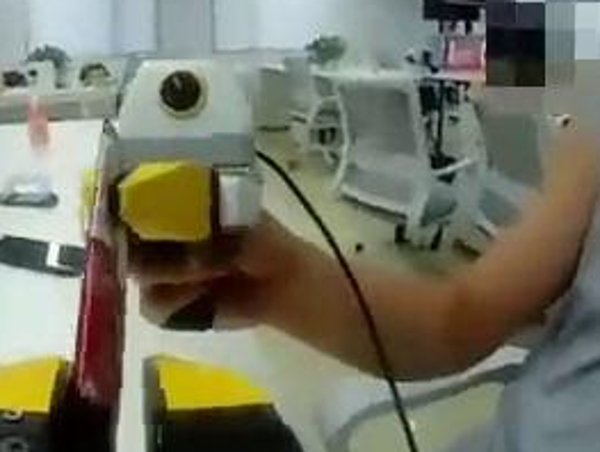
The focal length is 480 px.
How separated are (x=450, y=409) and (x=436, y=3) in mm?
2735

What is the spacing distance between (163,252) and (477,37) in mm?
2939

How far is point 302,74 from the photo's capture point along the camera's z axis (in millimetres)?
4129

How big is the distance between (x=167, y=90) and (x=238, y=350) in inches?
12.00

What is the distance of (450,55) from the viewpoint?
2.870m

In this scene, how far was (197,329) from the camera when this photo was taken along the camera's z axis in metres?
0.279

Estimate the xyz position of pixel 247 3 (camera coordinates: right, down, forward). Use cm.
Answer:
(-47.1, -237.5, 481.6)

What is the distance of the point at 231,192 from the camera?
192 millimetres

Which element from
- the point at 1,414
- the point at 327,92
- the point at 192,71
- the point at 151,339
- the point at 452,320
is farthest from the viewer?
the point at 327,92

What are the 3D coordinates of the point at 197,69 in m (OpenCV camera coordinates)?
(-0.052, -0.082, 0.240)

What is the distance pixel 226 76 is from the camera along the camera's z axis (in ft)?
0.814

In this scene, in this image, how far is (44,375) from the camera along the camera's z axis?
3.70 inches

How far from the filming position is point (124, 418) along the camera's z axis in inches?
14.09

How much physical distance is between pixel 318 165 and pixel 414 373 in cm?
364.5

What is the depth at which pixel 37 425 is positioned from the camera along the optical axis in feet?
0.251

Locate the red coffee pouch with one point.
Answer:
[92, 350]

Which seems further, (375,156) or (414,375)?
(375,156)

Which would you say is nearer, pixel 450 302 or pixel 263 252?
pixel 263 252
